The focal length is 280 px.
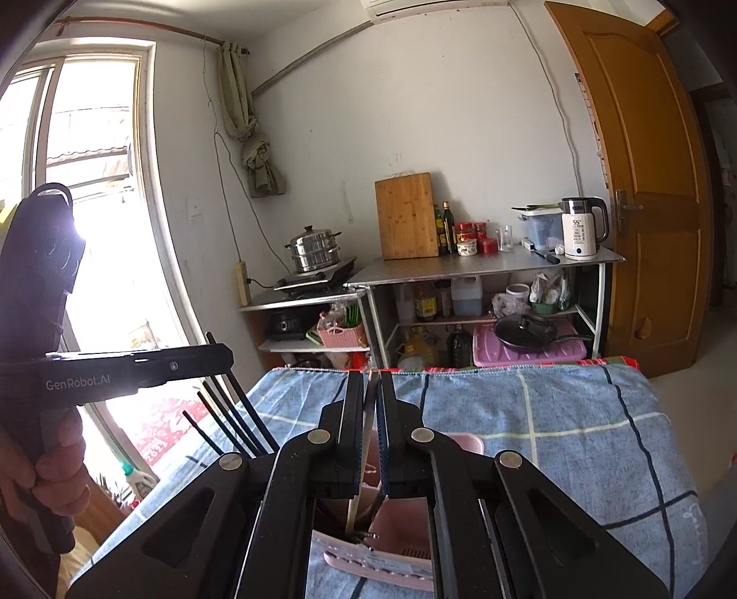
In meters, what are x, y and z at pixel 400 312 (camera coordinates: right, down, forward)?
(0.183, 0.014, 1.506)

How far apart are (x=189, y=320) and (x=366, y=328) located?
2.904 feet

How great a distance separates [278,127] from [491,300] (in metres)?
1.642

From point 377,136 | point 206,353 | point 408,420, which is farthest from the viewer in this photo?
point 377,136

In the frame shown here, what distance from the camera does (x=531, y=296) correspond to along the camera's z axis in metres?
1.251

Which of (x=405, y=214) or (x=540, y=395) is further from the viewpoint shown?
(x=405, y=214)

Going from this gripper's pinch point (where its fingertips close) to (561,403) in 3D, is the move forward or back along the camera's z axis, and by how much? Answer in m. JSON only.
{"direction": "forward", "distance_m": 0.206}

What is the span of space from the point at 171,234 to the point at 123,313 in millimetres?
2780

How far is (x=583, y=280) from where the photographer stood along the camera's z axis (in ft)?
3.647

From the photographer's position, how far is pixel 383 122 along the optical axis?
1309 mm

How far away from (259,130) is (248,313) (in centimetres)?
117.4

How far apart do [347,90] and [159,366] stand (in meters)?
1.748

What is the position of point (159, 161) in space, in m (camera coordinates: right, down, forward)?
(-0.985, -0.707, 0.940)

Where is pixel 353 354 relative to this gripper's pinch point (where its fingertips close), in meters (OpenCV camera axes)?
(-0.071, 0.216, 1.451)

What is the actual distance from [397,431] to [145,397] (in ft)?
9.414

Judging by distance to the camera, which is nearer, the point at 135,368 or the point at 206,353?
the point at 135,368

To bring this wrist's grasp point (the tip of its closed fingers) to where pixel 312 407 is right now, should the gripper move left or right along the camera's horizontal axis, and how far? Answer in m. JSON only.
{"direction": "left", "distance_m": 0.098}

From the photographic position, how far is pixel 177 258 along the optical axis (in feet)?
3.608

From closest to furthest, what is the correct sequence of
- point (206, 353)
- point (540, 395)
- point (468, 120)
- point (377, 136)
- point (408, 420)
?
point (408, 420)
point (206, 353)
point (540, 395)
point (468, 120)
point (377, 136)

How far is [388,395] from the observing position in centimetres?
10.1

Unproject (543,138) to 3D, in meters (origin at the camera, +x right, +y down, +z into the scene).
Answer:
(0.913, -0.881, 1.049)

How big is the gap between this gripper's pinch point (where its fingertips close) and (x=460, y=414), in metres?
0.321

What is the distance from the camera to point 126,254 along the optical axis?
1183 millimetres

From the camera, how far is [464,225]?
1.335m

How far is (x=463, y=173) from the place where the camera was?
128.2cm

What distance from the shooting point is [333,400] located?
19.64 inches

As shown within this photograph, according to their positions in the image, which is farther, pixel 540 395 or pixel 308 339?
pixel 308 339
